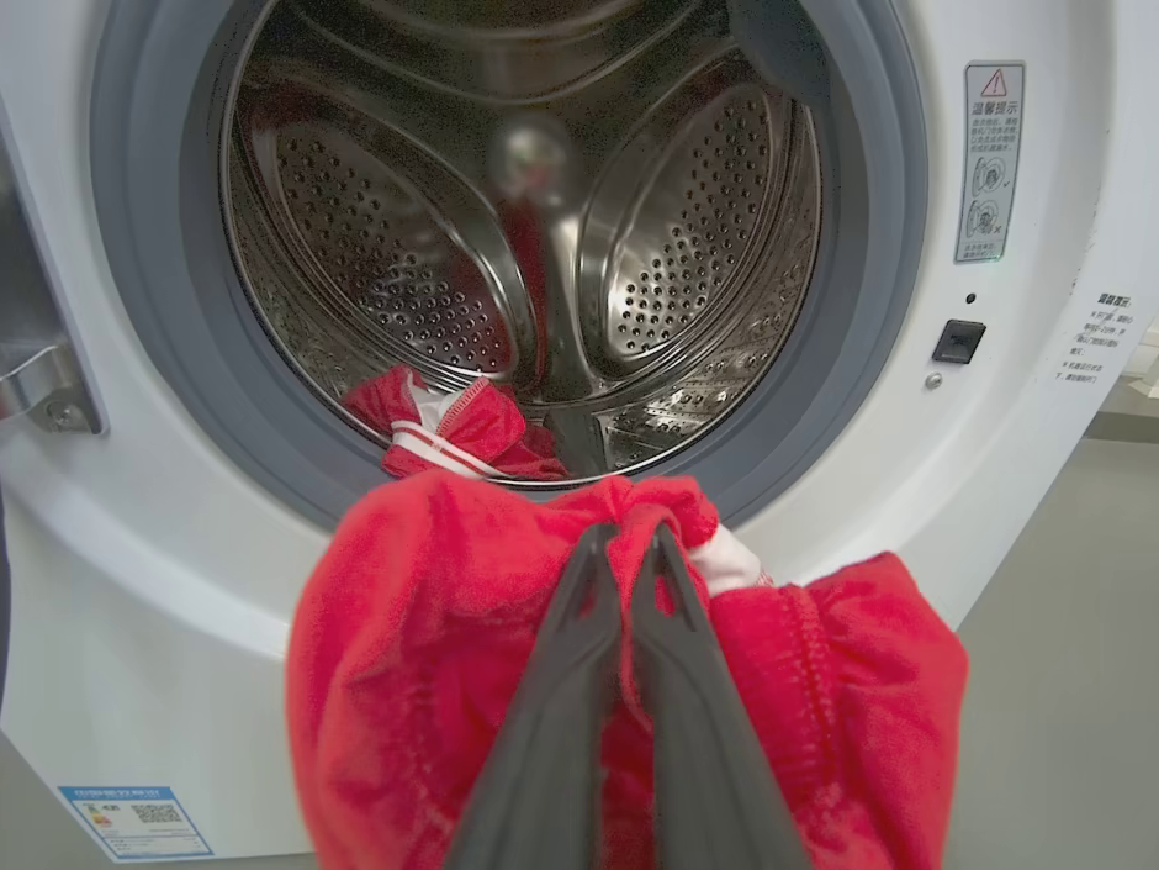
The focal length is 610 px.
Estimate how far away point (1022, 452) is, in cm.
31.8
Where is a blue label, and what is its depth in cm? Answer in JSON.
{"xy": [135, 821], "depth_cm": 37.4}
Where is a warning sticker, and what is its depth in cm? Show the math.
Position in the image: (990, 162)
Edges: (984, 262), (995, 62)
Apparent span = sqrt((995 - 984)^2 + (262 - 62)^2) = 200 px
Real span ≈ 8.1 cm
Depth = focal length * real span / apparent span = 610 * 8.1 / 200 = 24.7 cm
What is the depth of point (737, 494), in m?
0.325
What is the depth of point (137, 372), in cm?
23.2
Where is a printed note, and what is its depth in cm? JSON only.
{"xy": [1093, 337], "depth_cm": 28.4}
